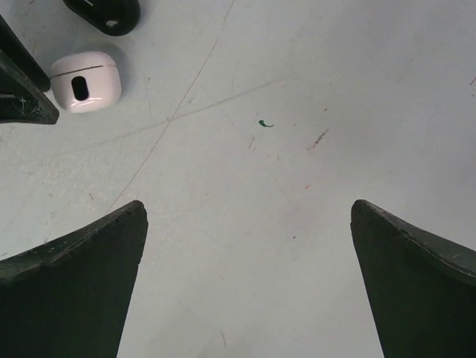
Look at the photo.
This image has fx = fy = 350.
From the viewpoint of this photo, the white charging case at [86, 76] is 0.271 m away.
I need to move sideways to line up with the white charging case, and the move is 0.127 m left.
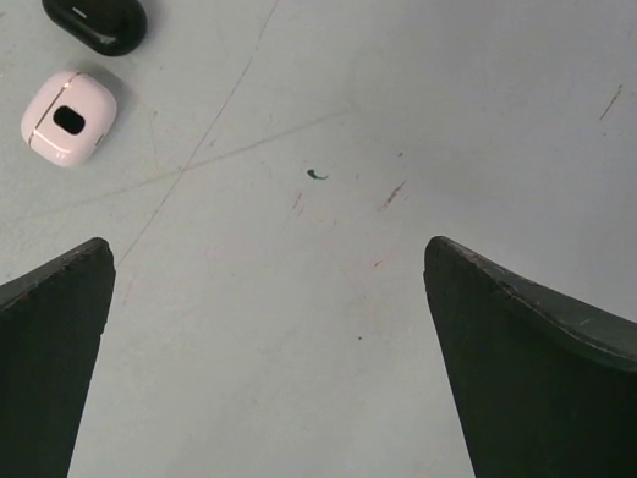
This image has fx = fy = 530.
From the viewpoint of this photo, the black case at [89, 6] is 0.301 m away.
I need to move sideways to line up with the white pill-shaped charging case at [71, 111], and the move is 0.112 m left.
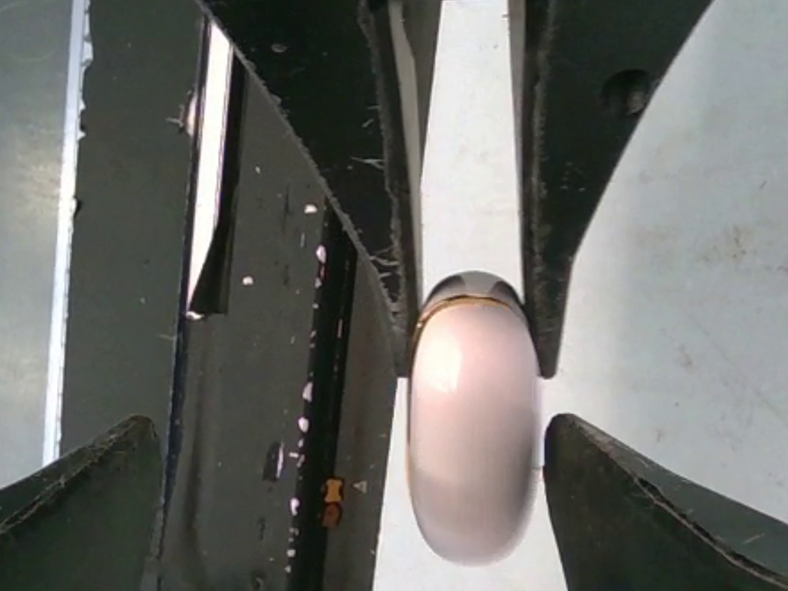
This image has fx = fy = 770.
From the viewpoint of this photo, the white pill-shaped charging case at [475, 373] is 0.137 m away.
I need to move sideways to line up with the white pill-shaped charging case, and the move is 0.023 m right.
